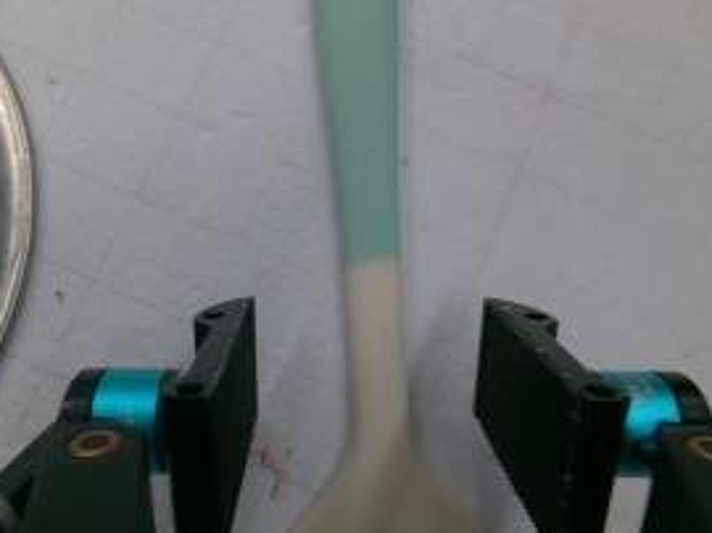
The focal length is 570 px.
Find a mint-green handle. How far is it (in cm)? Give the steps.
Pixel: (362, 162)
Endpoints: (330, 134), (396, 134)
Apparent size = 396 - 330 = 66 px
True size ≈ 1.4 cm
Depth = focal length · true size / apparent size = 570 · 1.4 / 66 = 12.1 cm
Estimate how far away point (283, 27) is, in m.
0.127
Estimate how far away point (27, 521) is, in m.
0.055
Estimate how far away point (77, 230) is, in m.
0.117
